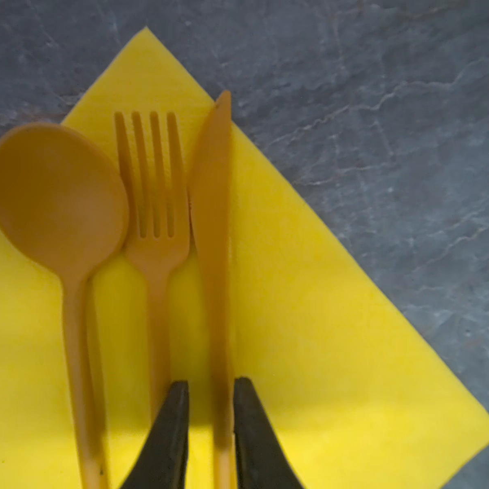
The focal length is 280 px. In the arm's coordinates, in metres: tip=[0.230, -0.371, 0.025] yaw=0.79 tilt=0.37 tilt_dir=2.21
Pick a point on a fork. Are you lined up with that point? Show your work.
Fork: pixel (154, 236)
Spot straight below the gripper: (201, 382)
Gap right in the picture ≈ -0.017 m
Gap up in the picture ≈ 0.051 m
Picture right, in the arm's axes = (cos(yaw), sin(yaw)) = (cos(0.79), sin(0.79)) = (0.704, 0.710)
Picture up, in the arm's axes = (-sin(yaw), cos(yaw)) = (-0.710, 0.704)
Move = gap right · picture right + gap up · picture up = -0.017 · (0.704, 0.710) + 0.051 · (-0.710, 0.704) = (-0.048, 0.024) m
Target = tip + move = (0.230, -0.371) + (-0.048, 0.024) = (0.182, -0.347) m
Length of the move = √((-0.048)² + 0.024²) = 0.054 m
Lined up (within 0.02 m)? 0.054 ≥ 0.02, so no
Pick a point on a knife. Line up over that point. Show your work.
Knife: pixel (213, 211)
Spot straight below the gripper: (201, 382)
Gap right in the picture ≈ 0.004 m
Gap up in the picture ≈ 0.060 m
Picture right, in the arm's axes = (cos(yaw), sin(yaw)) = (cos(0.79), sin(0.79)) = (0.704, 0.710)
Picture up, in the arm's axes = (-sin(yaw), cos(yaw)) = (-0.710, 0.704)
Move = gap right · picture right + gap up · picture up = 0.004 · (0.704, 0.710) + 0.060 · (-0.710, 0.704) = (-0.040, 0.045) m
Target = tip + move = (0.230, -0.371) + (-0.040, 0.045) = (0.190, -0.326) m
Length of the move = √((-0.040)² + 0.045²) = 0.060 m
Lined up before the move (within 0.02 m)? 0.060 ≥ 0.02, so no
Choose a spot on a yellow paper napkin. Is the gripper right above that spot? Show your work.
Yellow paper napkin: pixel (338, 347)
Spot straight below the gripper: (201, 382)
Gap right in the picture ≈ 0.052 m
Gap up in the picture ≈ 0.011 m
Picture right, in the arm's axes = (cos(yaw), sin(yaw)) = (cos(0.79), sin(0.79)) = (0.704, 0.710)
Picture up, in the arm's axes = (-sin(yaw), cos(yaw)) = (-0.710, 0.704)
Move = gap right · picture right + gap up · picture up = 0.052 · (0.704, 0.710) + 0.011 · (-0.710, 0.704) = (0.029, 0.045) m
Target = tip + move = (0.230, -0.371) + (0.029, 0.045) = (0.259, -0.326) m
Length of the move = √(0.029² + 0.045²) = 0.054 m
Lined up (within 0.02 m)? 0.054 ≥ 0.02, so no
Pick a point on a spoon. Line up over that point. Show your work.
Spoon: pixel (57, 194)
Spot straight below the gripper: (201, 382)
Gap right in the picture ≈ -0.044 m
Gap up in the picture ≈ 0.065 m
Picture right, in the arm's axes = (cos(yaw), sin(yaw)) = (cos(0.79), sin(0.79)) = (0.704, 0.710)
Picture up, in the arm's axes = (-sin(yaw), cos(yaw)) = (-0.710, 0.704)
Move = gap right · picture right + gap up · picture up = -0.044 · (0.704, 0.710) + 0.065 · (-0.710, 0.704) = (-0.077, 0.015) m
Target = tip + move = (0.230, -0.371) + (-0.077, 0.015) = (0.153, -0.356) m
Length of the move = √((-0.077)² + 0.015²) = 0.078 m
Lined up before the move (within 0.02 m)? 0.078 ≥ 0.02, so no
